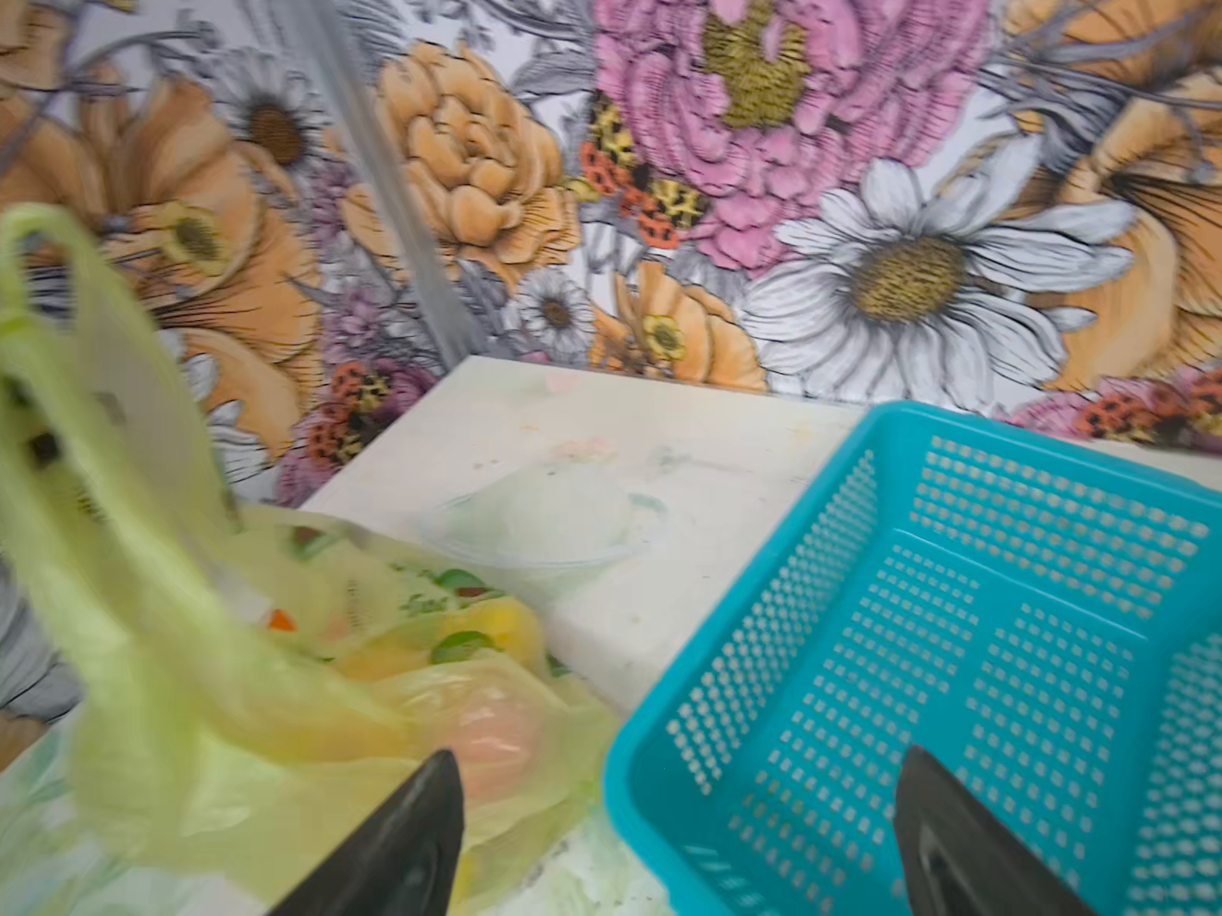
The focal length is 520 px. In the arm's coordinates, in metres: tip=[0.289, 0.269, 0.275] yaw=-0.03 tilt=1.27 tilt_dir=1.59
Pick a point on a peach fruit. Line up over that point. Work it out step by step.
Peach fruit: at (497, 732)
Where the gripper would land: below the picture
Gap right in the picture ≈ -0.117 m
Gap up in the picture ≈ 0.079 m
Picture right, in the arm's axes = (cos(yaw), sin(yaw)) = (cos(-0.03), sin(-0.03)) = (1.000, -0.030)
Picture up, in the arm's axes = (-sin(yaw), cos(yaw)) = (0.030, 1.000)
Move = gap right × picture right + gap up × picture up = -0.117 × (1.000, -0.030) + 0.079 × (0.030, 1.000) = (-0.115, 0.083) m
Target = tip + move = (0.289, 0.269) + (-0.115, 0.083) = (0.174, 0.352) m
Length of the move = √((-0.115)² + 0.083²) = 0.142 m
Lined up before the move (within 0.02 m)? 0.142 ≥ 0.02, so no
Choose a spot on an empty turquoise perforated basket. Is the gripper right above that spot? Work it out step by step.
Empty turquoise perforated basket: at (1111, 481)
Where the gripper would land: below the picture
Gap right in the picture ≈ 0.270 m
Gap up in the picture ≈ 0.212 m
Picture right, in the arm's axes = (cos(yaw), sin(yaw)) = (cos(-0.03), sin(-0.03)) = (1.000, -0.030)
Picture up, in the arm's axes = (-sin(yaw), cos(yaw)) = (0.030, 1.000)
Move = gap right × picture right + gap up × picture up = 0.270 × (1.000, -0.030) + 0.212 × (0.030, 1.000) = (0.276, 0.204) m
Target = tip + move = (0.289, 0.269) + (0.276, 0.204) = (0.565, 0.473) m
Length of the move = √(0.276² + 0.204²) = 0.343 m
Lined up (within 0.02 m)? 0.343 ≥ 0.02, so no
